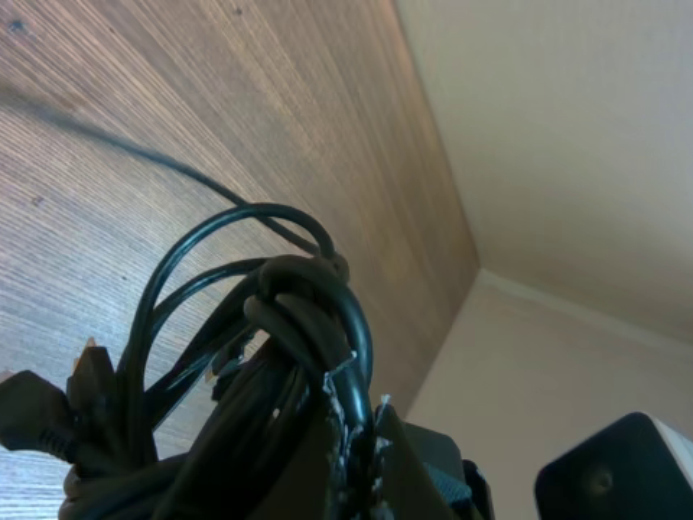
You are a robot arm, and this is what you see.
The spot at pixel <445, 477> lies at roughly 5.3 inches from the camera.
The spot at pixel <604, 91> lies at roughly 16.8 inches from the camera.
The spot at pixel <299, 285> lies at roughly 4.4 inches from the camera.
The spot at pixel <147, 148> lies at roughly 12.2 inches from the camera.
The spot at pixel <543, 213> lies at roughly 26.1 inches from the camera.
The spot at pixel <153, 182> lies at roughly 12.6 inches from the camera.
